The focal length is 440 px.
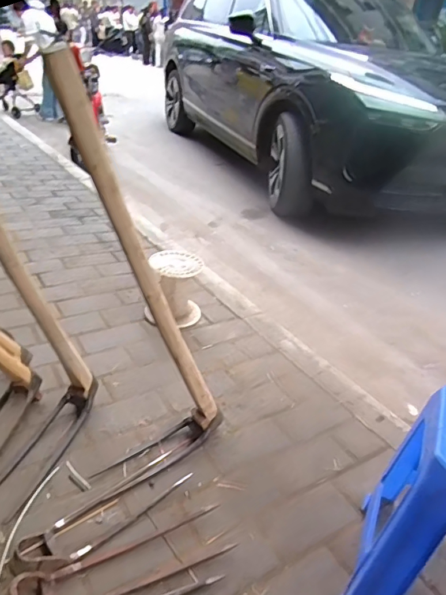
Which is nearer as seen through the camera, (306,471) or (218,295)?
(306,471)

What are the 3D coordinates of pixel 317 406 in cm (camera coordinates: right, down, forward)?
(31.1, 35.8, 145.7)

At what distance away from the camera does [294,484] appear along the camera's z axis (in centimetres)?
114.3

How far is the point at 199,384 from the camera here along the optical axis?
3.682ft

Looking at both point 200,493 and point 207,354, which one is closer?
point 200,493

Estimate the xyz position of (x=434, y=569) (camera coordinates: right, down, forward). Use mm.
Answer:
(481, 617, 1010)

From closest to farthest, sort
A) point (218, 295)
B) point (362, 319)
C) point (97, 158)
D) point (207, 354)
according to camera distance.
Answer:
point (97, 158), point (207, 354), point (218, 295), point (362, 319)

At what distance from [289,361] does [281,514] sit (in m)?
0.678

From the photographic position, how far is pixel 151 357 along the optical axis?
1.569m

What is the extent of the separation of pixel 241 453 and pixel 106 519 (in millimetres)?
387

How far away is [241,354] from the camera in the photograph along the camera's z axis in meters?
1.630

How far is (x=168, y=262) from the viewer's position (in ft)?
5.641

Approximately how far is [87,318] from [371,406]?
110.5cm

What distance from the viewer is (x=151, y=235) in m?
2.643

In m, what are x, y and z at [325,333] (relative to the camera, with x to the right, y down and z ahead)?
(0.506, 0.177, 2.189)

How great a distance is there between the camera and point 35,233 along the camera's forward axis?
251.3cm

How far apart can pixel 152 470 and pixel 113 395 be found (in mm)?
304

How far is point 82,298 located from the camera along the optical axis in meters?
1.878

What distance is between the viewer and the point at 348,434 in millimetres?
1318

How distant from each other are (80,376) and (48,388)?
0.683 feet

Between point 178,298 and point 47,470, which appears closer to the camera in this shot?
point 47,470

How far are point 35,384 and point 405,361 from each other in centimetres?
163.5

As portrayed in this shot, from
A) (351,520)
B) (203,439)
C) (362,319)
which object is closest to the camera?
(351,520)
